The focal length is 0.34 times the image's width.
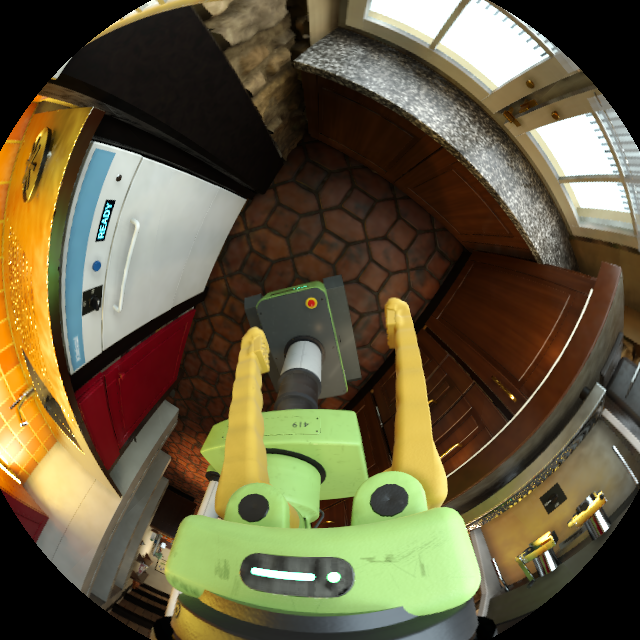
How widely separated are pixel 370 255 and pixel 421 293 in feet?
1.22

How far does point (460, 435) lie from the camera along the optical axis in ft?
1.71

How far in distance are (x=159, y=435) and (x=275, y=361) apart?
1.24 metres

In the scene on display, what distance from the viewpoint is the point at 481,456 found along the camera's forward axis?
1.250 ft

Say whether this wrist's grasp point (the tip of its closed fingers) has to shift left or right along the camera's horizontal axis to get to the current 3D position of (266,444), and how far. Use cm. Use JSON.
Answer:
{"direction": "left", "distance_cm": 10.9}

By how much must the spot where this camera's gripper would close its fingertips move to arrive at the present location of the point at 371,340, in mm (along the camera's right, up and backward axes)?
(300, -116, -1085)

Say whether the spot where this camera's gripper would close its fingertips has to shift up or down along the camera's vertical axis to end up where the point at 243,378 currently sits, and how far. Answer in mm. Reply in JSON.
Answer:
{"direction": "down", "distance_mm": 27}

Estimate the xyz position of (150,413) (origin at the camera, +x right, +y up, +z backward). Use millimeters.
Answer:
(-1015, -560, -943)

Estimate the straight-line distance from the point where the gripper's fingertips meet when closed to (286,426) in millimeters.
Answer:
323

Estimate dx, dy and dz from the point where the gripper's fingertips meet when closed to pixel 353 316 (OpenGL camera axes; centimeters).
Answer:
(18.3, 2.5, -103.1)

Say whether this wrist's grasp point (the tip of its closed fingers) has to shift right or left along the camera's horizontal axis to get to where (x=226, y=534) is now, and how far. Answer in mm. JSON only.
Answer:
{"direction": "left", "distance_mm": 22}

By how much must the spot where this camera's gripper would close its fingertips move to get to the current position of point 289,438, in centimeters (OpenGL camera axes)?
(-6.3, -22.3, -20.1)

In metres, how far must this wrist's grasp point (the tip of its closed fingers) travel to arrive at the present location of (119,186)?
0.48

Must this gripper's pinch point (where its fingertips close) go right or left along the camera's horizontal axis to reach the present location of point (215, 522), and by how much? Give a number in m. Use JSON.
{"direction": "left", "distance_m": 0.025}

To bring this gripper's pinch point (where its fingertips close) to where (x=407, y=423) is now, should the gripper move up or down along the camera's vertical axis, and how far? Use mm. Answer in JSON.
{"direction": "down", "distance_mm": 28}

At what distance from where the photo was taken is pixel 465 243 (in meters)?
0.96

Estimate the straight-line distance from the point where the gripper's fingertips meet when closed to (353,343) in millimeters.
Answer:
943

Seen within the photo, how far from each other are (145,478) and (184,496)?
148.4cm

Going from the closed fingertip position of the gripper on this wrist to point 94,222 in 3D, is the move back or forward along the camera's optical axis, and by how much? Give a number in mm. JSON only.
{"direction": "forward", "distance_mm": 50}

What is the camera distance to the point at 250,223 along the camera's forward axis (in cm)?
102.8
